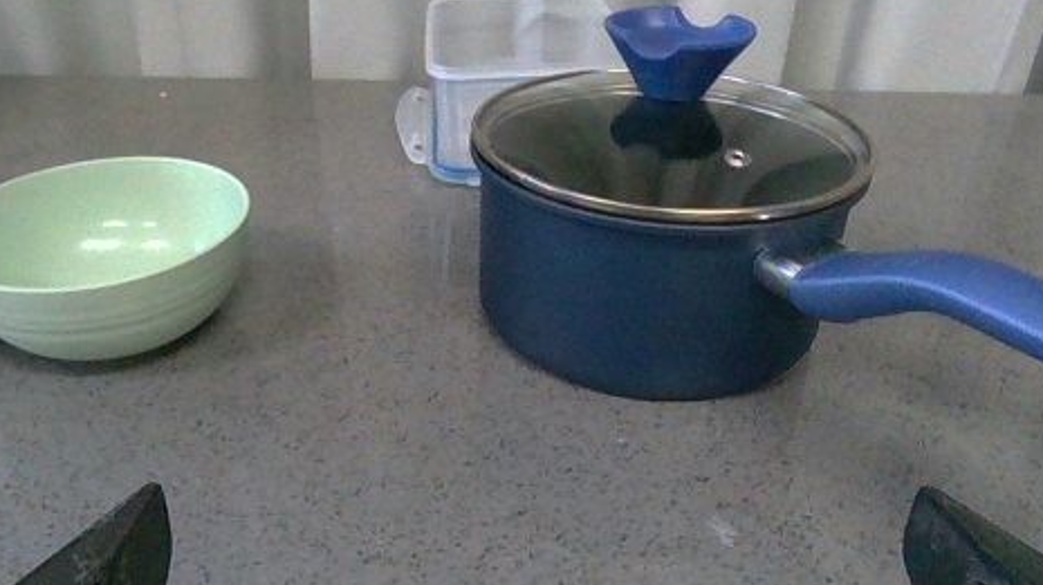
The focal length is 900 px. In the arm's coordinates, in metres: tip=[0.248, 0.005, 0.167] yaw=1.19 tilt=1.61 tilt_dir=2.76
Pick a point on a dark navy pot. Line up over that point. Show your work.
Dark navy pot: at (626, 288)
Where the gripper would land: below the picture
Offset right in the picture ≈ 0.058 m
Offset up in the picture ≈ 0.230 m
Picture right, in the arm's axes = (cos(yaw), sin(yaw)) = (cos(1.19), sin(1.19)) = (0.372, 0.928)
Picture up, in the arm's axes = (-sin(yaw), cos(yaw)) = (-0.928, 0.372)
Move = offset right × picture right + offset up × picture up = 0.058 × (0.372, 0.928) + 0.230 × (-0.928, 0.372) = (-0.192, 0.139) m
Goal = tip + move = (0.248, 0.005) + (-0.192, 0.139) = (0.056, 0.144) m
Length of the move = √((-0.192)² + 0.139²) = 0.237 m
Already lined up (within 0.02 m)? 0.237 ≥ 0.02, so no
